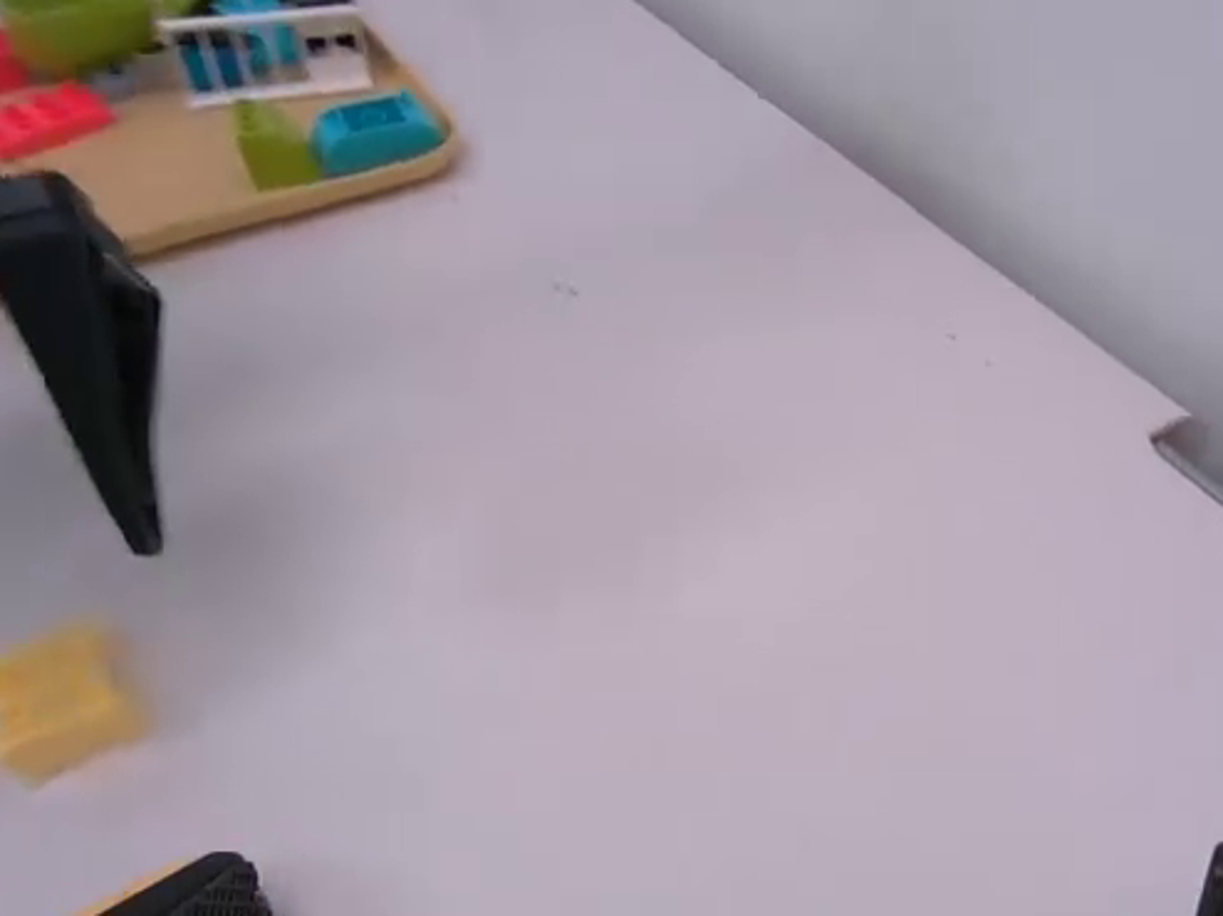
What would you say the width of the green block at (x=276, y=149) is? [cm] Format: JSON
Answer: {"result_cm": 3.1}
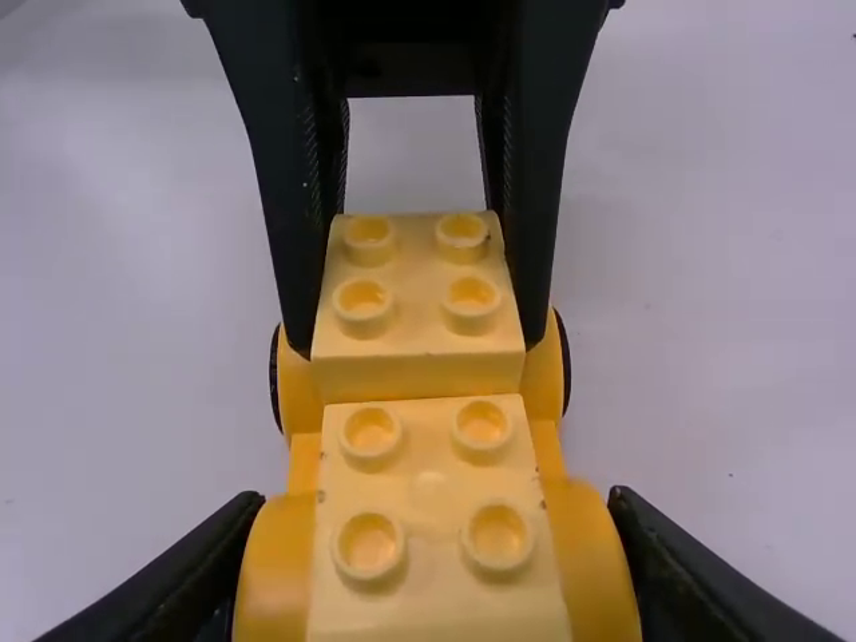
What would you say the width of the block at (x=417, y=321) is? [cm] Format: JSON
Answer: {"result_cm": 3.3}
